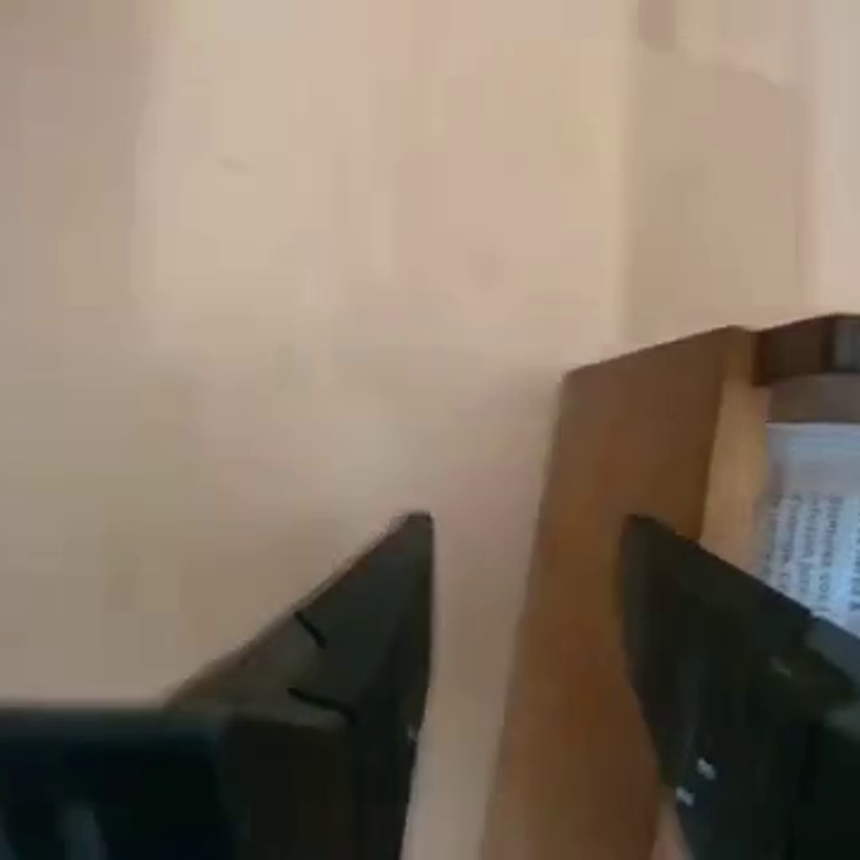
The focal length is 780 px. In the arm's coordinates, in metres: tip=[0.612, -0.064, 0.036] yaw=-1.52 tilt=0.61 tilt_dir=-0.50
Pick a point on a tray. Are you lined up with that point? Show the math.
Tray: at (639, 478)
Spot straight below the gripper: (435, 560)
Gap right in the picture ≈ 0.020 m
Gap up in the picture ≈ 0.012 m
Picture right, in the arm's axes = (cos(yaw), sin(yaw)) = (cos(-1.52), sin(-1.52)) = (0.051, -0.999)
Picture up, in the arm's axes = (-sin(yaw), cos(yaw)) = (0.999, 0.051)
Move = gap right * picture right + gap up * picture up = 0.020 * (0.051, -0.999) + 0.012 * (0.999, 0.051) = (0.013, -0.019) m
Goal = tip + move = (0.612, -0.064) + (0.013, -0.019) = (0.625, -0.083) m
Distance to move = sqrt(0.013^2 + (-0.019)^2) = 0.023 m
Lined up (within 0.02 m)? 0.023 >= 0.02, so no
